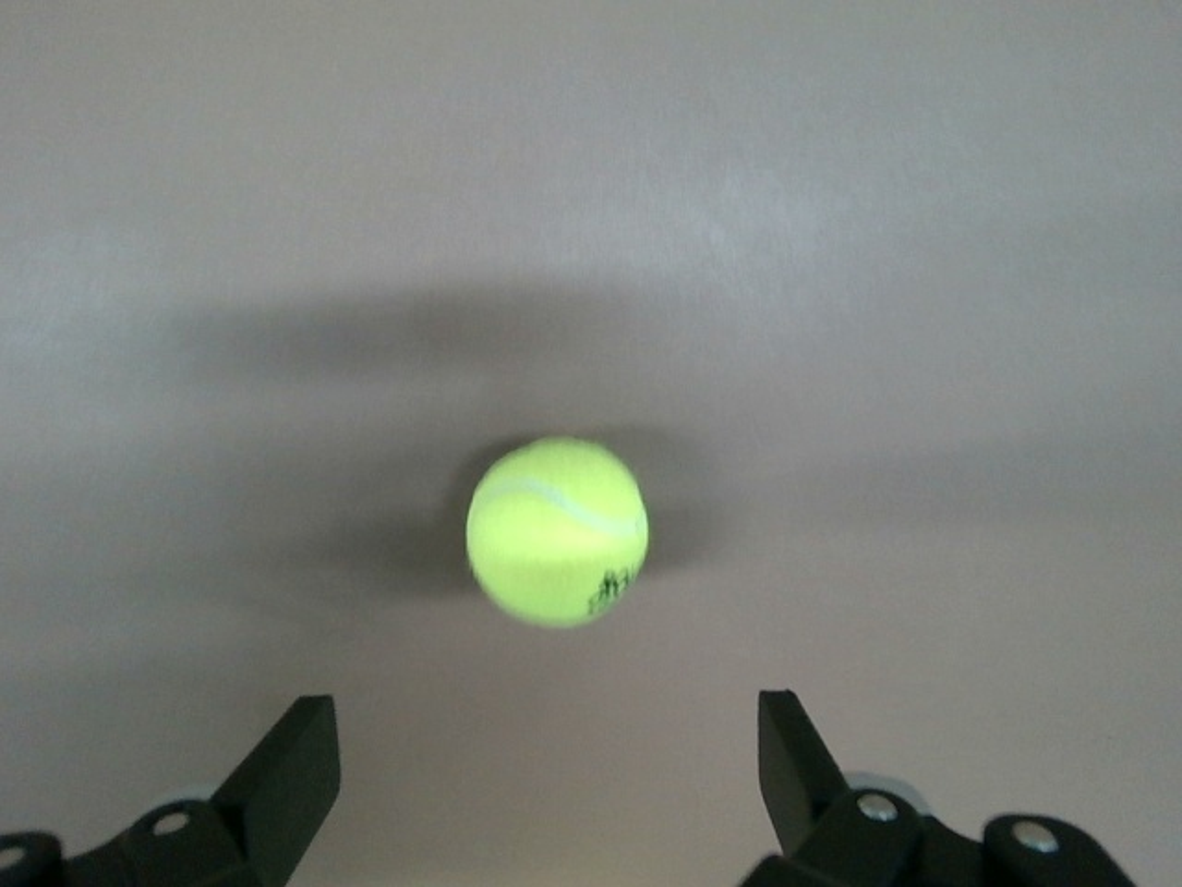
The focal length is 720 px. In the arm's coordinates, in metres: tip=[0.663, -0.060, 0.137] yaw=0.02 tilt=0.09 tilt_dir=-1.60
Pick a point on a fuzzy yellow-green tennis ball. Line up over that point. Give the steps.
Fuzzy yellow-green tennis ball: at (556, 516)
Where the gripper would land: (563, 565)
Gap right in the picture ≈ -0.002 m
Gap up in the picture ≈ 0.017 m
Picture right, in the arm's axes = (cos(yaw), sin(yaw)) = (cos(0.02), sin(0.02)) = (1.000, 0.020)
Picture up, in the arm's axes = (-sin(yaw), cos(yaw)) = (-0.020, 1.000)
Move = gap right · picture right + gap up · picture up = -0.002 · (1.000, 0.020) + 0.017 · (-0.020, 1.000) = (-0.002, 0.017) m
Goal = tip + move = (0.663, -0.060) + (-0.002, 0.017) = (0.661, -0.043) m
Distance to move = √((-0.002)² + 0.017²) = 0.017 m
Lined up before the move (within 0.02 m)? 0.017 < 0.02, so yes
